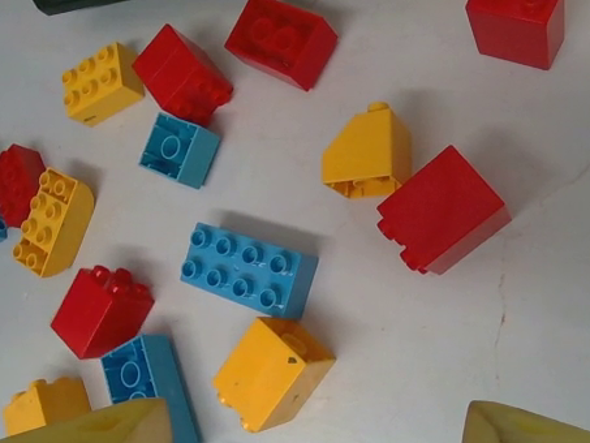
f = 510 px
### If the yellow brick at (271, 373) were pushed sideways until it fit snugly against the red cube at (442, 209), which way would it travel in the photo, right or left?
right

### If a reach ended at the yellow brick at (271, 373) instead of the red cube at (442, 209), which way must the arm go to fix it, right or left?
right

